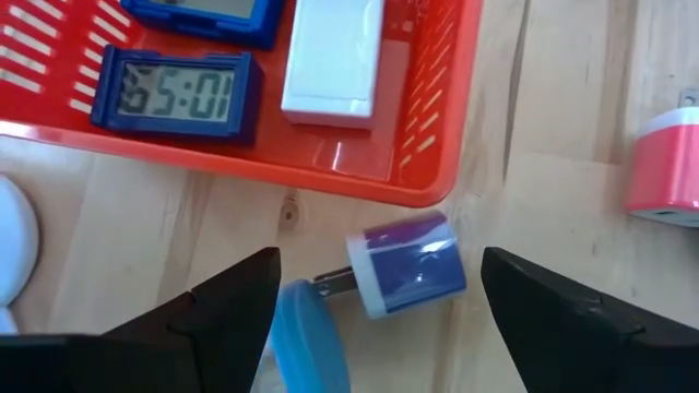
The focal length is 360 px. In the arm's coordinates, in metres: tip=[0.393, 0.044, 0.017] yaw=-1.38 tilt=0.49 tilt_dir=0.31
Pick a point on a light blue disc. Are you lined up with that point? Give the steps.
Light blue disc: pixel (304, 338)
Spot straight below the gripper: (385, 261)
Offset right in the picture ≈ -0.025 m
Offset up in the picture ≈ -0.023 m
Picture right, in the arm's axes = (cos(yaw), sin(yaw)) = (cos(-1.38), sin(-1.38)) = (0.190, -0.982)
Picture up, in the arm's axes = (-sin(yaw), cos(yaw)) = (0.982, 0.190)
Move = offset right × picture right + offset up × picture up = -0.025 × (0.190, -0.982) + (-0.023) × (0.982, 0.190) = (-0.027, 0.020) m
New position = tip + move = (0.393, 0.044) + (-0.027, 0.020) = (0.366, 0.064) m
Length of the move = √((-0.027)² + 0.020²) = 0.034 m
Lined up (within 0.02 m)? 0.034 ≥ 0.02, so no
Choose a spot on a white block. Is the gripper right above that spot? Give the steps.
White block: pixel (330, 60)
Spot straight below the gripper: (385, 261)
Offset right in the picture ≈ -0.018 m
Offset up in the picture ≈ 0.074 m
Picture right, in the arm's axes = (cos(yaw), sin(yaw)) = (cos(-1.38), sin(-1.38)) = (0.190, -0.982)
Picture up, in the arm's axes = (-sin(yaw), cos(yaw)) = (0.982, 0.190)
Move = offset right × picture right + offset up × picture up = -0.018 × (0.190, -0.982) + 0.074 × (0.982, 0.190) = (0.069, 0.032) m
New position = tip + move = (0.393, 0.044) + (0.069, 0.032) = (0.462, 0.076) m
Length of the move = √(0.069² + 0.032²) = 0.076 m
Lined up (within 0.02 m)? 0.076 ≥ 0.02, so no
